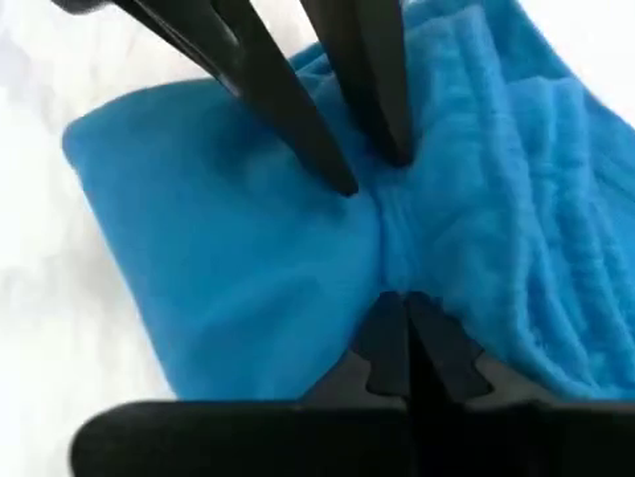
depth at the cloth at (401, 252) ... 117 mm
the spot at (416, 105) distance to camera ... 120 mm
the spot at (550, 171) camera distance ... 118 mm
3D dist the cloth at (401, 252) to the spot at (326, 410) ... 86 mm
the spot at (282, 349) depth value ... 112 mm
